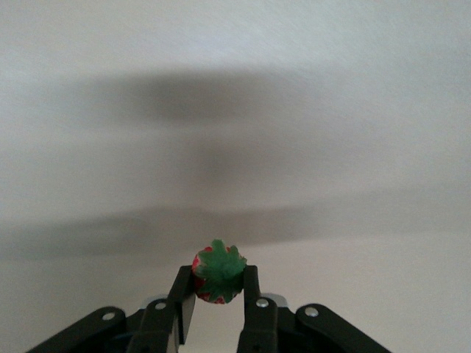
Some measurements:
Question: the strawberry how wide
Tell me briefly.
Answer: The breadth of the strawberry is about 26 mm.

